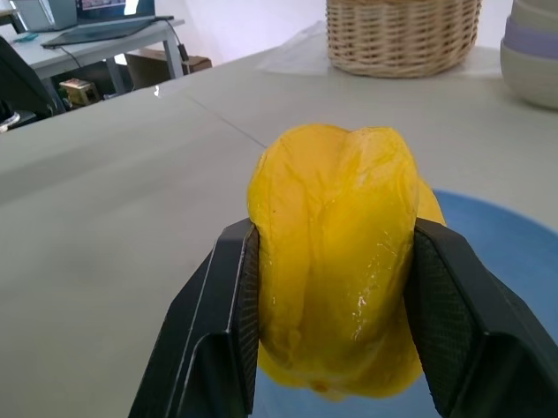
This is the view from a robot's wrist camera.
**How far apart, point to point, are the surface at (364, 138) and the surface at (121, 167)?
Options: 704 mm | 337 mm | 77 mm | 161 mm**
337 mm

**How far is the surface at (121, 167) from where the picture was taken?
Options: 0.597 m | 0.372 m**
0.372 m

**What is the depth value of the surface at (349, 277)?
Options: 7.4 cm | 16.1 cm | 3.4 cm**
7.4 cm

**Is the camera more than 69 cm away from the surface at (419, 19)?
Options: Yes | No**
No

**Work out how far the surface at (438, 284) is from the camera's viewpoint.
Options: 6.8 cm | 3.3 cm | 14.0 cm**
6.8 cm

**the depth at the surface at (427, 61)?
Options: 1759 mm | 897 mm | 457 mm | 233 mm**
457 mm

